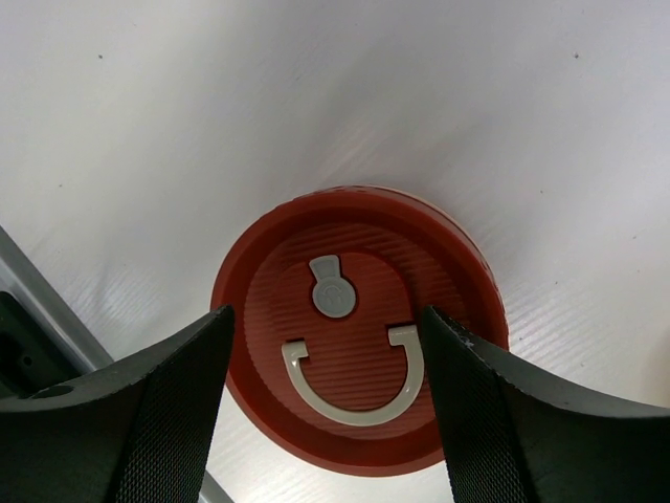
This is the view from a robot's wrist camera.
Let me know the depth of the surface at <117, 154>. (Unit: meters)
about 0.235 meters

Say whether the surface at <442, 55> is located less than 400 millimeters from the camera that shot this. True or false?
true

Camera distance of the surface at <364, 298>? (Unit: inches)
about 6.5 inches

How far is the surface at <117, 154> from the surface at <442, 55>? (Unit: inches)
about 7.3 inches

